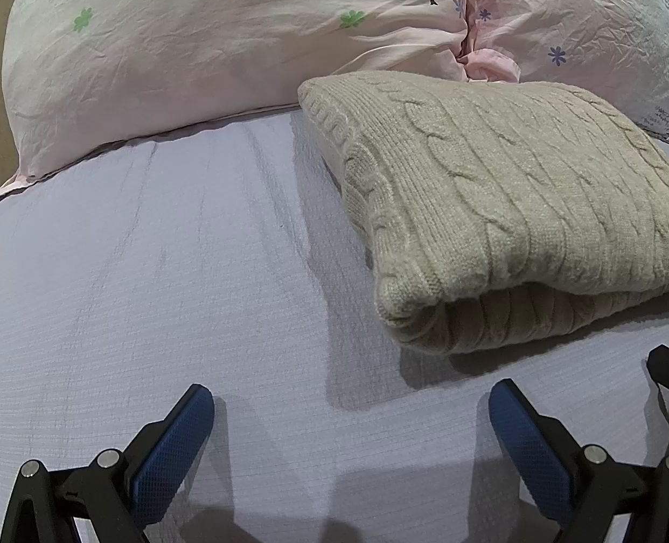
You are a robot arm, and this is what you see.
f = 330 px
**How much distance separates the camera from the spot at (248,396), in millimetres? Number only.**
115

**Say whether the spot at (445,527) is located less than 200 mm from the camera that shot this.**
yes

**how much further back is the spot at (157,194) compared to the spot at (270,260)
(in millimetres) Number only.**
42

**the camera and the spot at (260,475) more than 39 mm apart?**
yes

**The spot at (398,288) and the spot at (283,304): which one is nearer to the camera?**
spot at (398,288)

